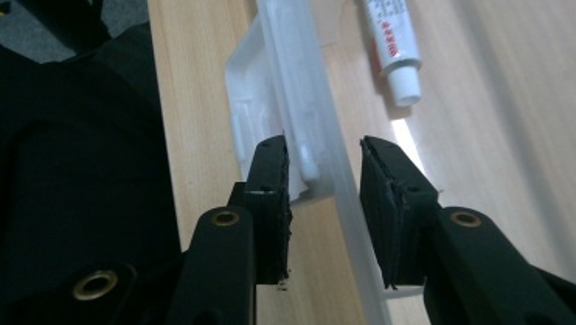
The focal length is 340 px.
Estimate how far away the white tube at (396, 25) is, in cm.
17.0
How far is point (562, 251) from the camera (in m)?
0.16
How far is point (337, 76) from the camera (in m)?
0.19
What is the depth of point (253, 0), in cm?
21.3
